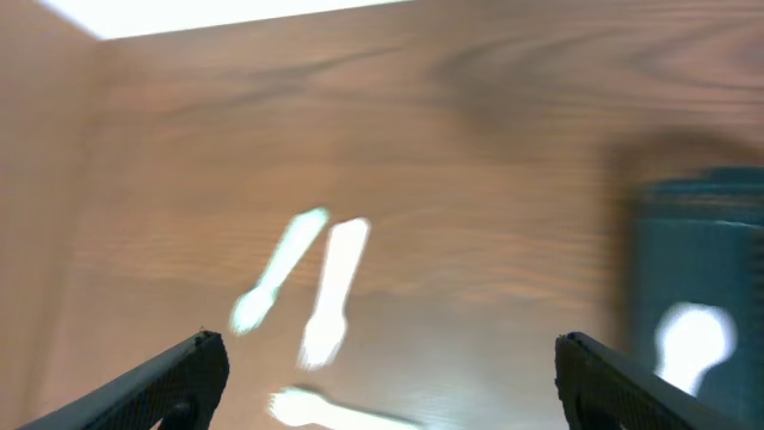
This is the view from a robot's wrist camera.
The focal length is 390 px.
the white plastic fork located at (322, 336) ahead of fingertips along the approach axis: 249 millimeters
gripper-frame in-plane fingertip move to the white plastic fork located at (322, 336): left 66 millimeters; down 230 millimeters
